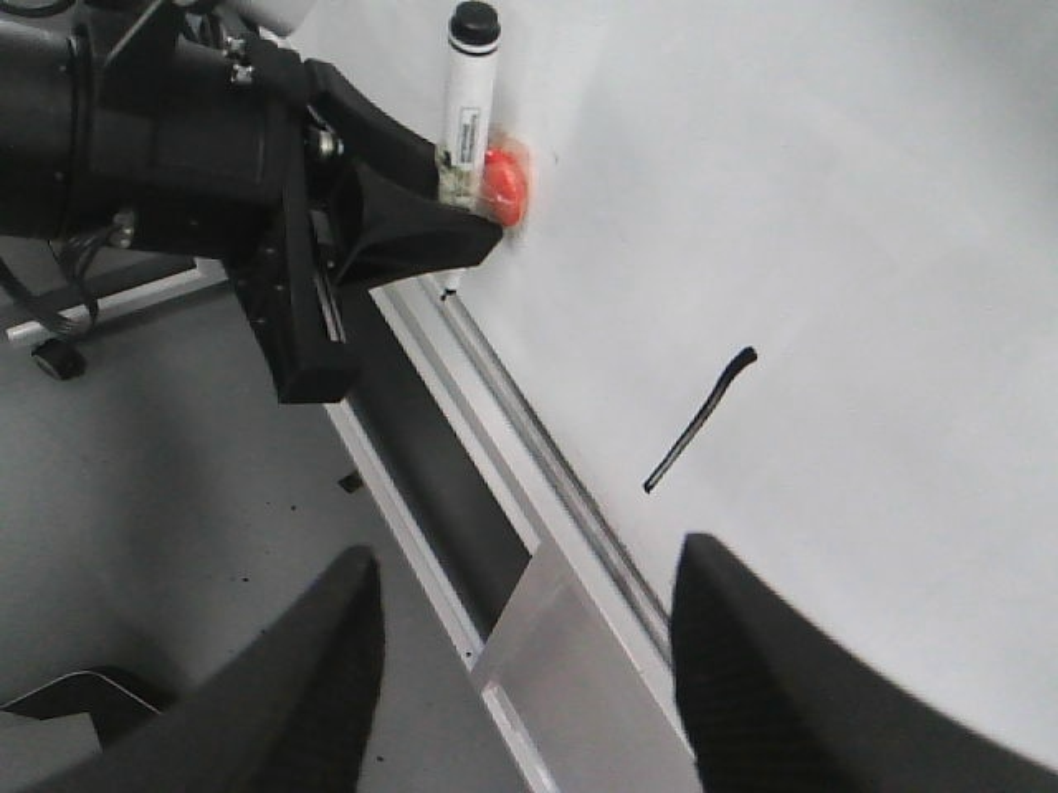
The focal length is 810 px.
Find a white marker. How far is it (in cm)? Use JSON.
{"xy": [483, 50], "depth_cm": 23.3}
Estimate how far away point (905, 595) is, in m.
0.20
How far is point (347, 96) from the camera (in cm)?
26.1
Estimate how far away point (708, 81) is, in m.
0.19
